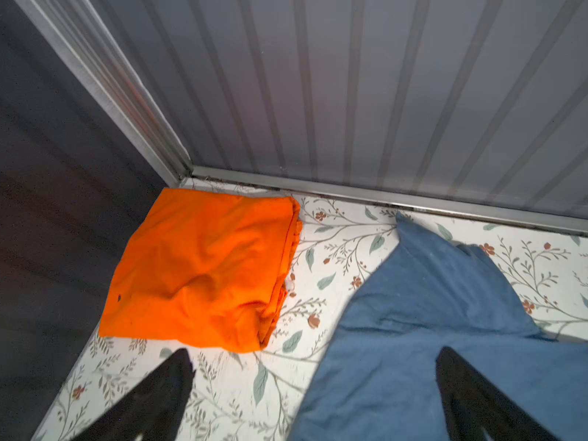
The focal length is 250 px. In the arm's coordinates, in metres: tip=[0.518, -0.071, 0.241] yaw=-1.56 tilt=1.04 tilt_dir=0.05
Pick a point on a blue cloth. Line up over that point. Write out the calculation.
Blue cloth: pixel (438, 297)
Going straight down, the gripper lands at: (324, 382)
Offset right in the picture ≈ 0.150 m
Offset up in the picture ≈ 0.084 m
Picture right, in the arm's axes = (cos(yaw), sin(yaw)) = (cos(-1.56), sin(-1.56)) = (0.011, -1.000)
Picture up, in the arm's axes = (-sin(yaw), cos(yaw)) = (1.000, 0.011)
Move = offset right × picture right + offset up × picture up = 0.150 × (0.011, -1.000) + 0.084 × (1.000, 0.011) = (0.086, -0.149) m
New position = tip + move = (0.518, -0.071) + (0.086, -0.149) = (0.604, -0.220) m
Distance to move = √(0.086² + (-0.149)²) = 0.172 m
Lined up before the move (within 0.02 m)? 0.172 ≥ 0.02, so no
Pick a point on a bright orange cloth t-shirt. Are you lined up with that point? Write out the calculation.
Bright orange cloth t-shirt: pixel (198, 287)
Going straight down, the gripper lands at: (324, 382)
Offset right in the picture ≈ -0.149 m
Offset up in the picture ≈ 0.094 m
Picture right, in the arm's axes = (cos(yaw), sin(yaw)) = (cos(-1.56), sin(-1.56)) = (0.011, -1.000)
Picture up, in the arm's axes = (-sin(yaw), cos(yaw)) = (1.000, 0.011)
Move = offset right × picture right + offset up × picture up = -0.149 × (0.011, -1.000) + 0.094 × (1.000, 0.011) = (0.092, 0.150) m
New position = tip + move = (0.518, -0.071) + (0.092, 0.150) = (0.610, 0.079) m
Distance to move = √(0.092² + 0.150²) = 0.176 m
Lined up (within 0.02 m)? 0.176 ≥ 0.02, so no
